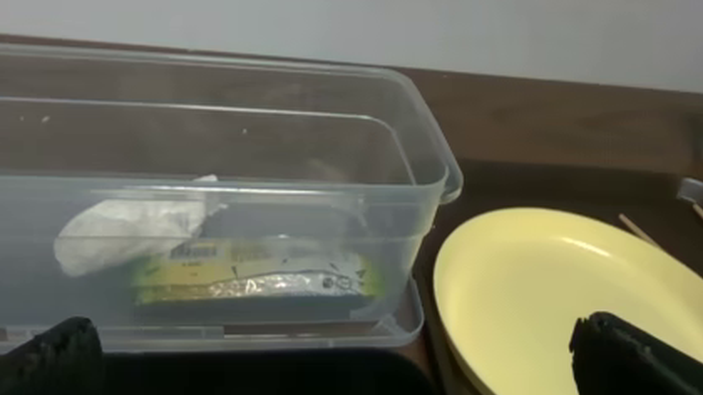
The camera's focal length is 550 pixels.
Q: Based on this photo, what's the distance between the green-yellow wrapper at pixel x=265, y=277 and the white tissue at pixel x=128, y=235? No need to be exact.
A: It comes to 7 cm.
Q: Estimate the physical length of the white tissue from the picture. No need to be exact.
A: I'd put the white tissue at 7 cm.
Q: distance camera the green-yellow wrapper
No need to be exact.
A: Somewhere near 28 cm.
